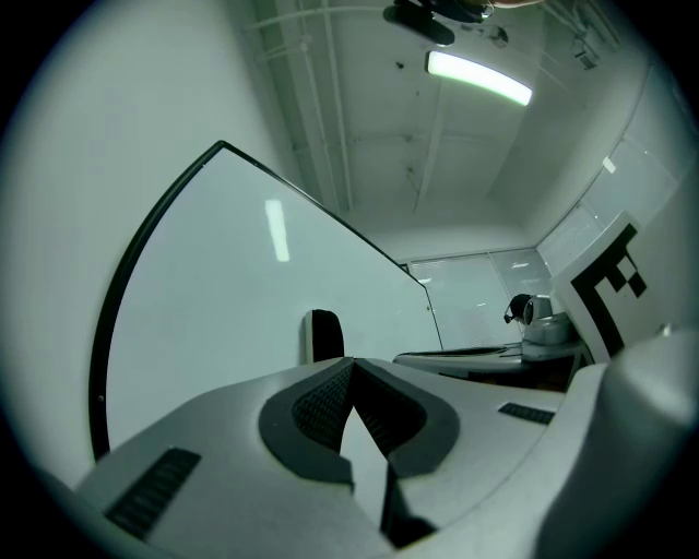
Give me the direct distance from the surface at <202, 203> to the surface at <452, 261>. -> Best guess: 2.543 metres.
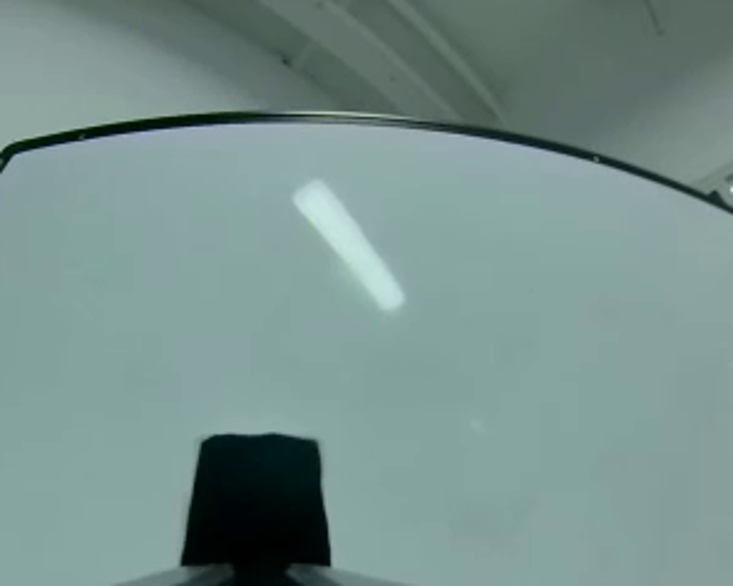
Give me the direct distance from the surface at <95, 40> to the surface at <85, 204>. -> Best guess: 1.172 metres.
